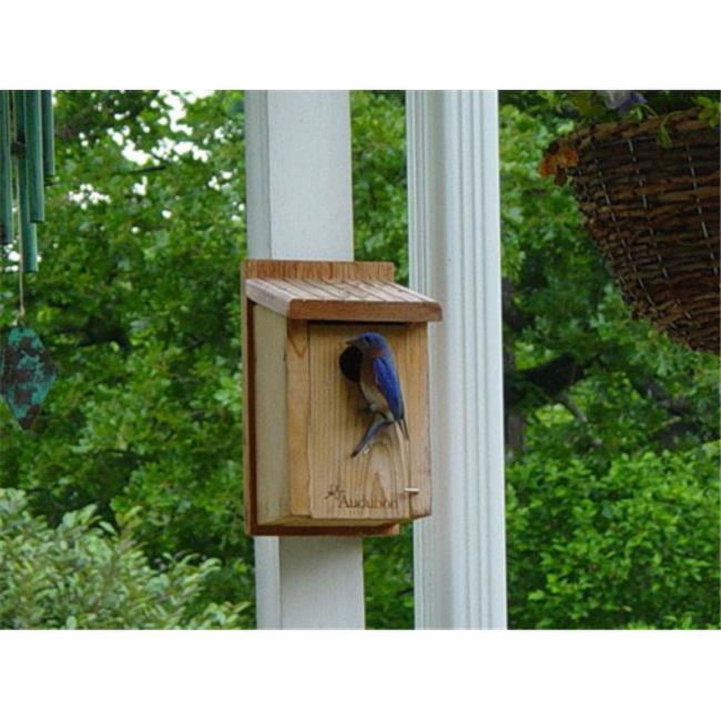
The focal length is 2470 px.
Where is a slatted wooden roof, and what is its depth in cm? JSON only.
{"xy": [339, 294], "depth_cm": 256.2}
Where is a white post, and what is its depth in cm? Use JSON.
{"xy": [303, 231], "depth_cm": 264.9}
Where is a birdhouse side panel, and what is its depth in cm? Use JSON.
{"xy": [272, 416], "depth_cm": 258.9}
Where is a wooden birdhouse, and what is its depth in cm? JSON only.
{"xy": [331, 399], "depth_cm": 253.9}
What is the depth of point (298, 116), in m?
2.65
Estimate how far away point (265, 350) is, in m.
2.62
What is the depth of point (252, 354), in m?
2.67
